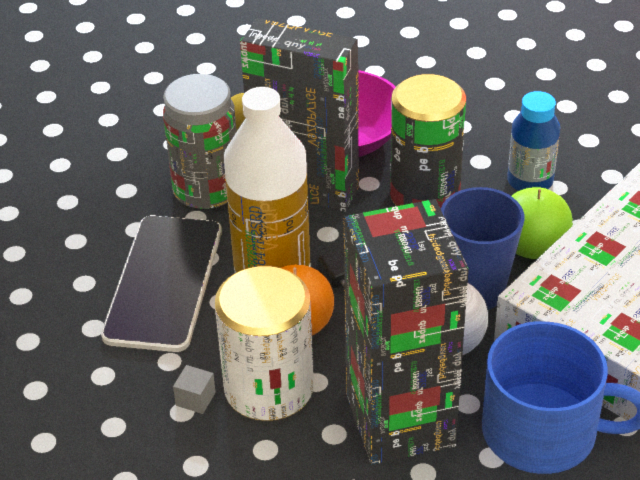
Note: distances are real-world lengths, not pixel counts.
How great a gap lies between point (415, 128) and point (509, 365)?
0.235 m

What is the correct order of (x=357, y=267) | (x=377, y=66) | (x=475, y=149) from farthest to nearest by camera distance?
(x=377, y=66), (x=475, y=149), (x=357, y=267)

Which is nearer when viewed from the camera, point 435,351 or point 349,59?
point 435,351

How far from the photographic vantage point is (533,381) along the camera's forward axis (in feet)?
3.714

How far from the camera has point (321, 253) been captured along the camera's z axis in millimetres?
1257

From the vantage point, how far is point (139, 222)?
1293 millimetres

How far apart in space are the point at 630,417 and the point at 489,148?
1.161ft

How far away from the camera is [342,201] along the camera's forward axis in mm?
1288

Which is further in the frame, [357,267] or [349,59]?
[349,59]

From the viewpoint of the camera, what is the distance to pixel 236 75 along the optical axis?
4.770 ft

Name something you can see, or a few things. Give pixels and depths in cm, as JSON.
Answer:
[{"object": "box", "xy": [312, 100], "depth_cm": 121.8}, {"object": "block", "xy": [194, 389], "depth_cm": 111.2}]

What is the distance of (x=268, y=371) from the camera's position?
107.2 cm

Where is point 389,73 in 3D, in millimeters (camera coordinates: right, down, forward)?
(73, -175, 1450)

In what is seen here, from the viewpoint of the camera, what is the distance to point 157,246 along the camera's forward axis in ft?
4.123

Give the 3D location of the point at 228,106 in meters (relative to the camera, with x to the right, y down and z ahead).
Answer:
(-0.082, -0.120, 1.240)

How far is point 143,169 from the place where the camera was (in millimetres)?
1348

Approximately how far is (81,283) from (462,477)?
1.284ft

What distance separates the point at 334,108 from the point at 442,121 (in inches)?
3.76
